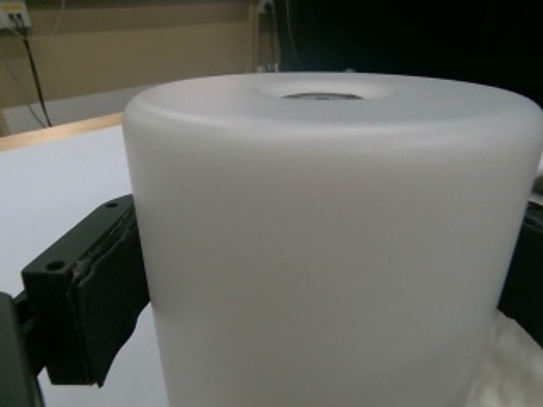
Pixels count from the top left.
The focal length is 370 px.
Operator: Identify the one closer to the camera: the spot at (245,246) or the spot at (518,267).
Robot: spot at (245,246)
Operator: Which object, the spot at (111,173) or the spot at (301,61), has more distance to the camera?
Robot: spot at (301,61)
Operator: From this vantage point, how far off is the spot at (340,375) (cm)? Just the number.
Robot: 6.2
